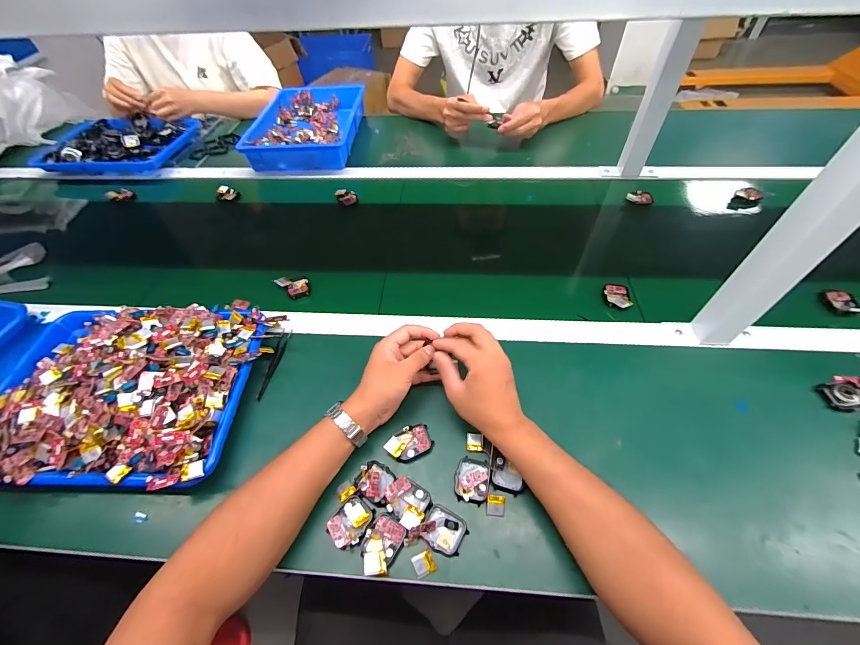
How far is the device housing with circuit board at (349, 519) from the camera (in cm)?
39.1
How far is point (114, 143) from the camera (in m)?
0.909
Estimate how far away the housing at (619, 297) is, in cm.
57.3
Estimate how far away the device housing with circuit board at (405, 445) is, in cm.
44.3
